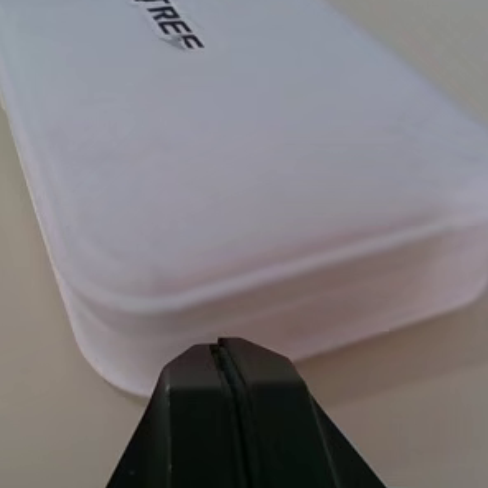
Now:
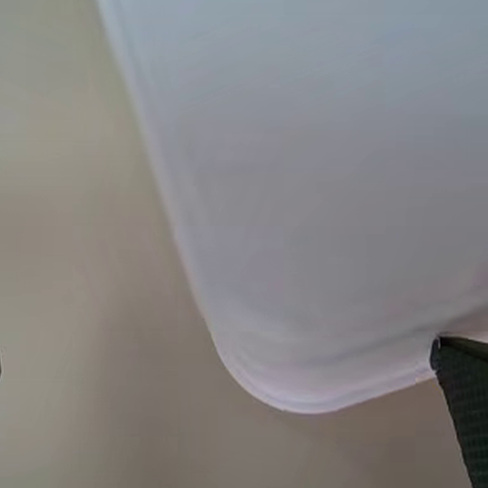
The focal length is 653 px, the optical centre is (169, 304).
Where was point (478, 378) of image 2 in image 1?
on the gripper
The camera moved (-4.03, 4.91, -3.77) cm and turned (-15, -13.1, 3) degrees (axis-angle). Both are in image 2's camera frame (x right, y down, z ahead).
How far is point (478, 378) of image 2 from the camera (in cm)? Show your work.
In image 1: it moves with the camera, so can't triangulate
Depth ≈ 8.9 cm
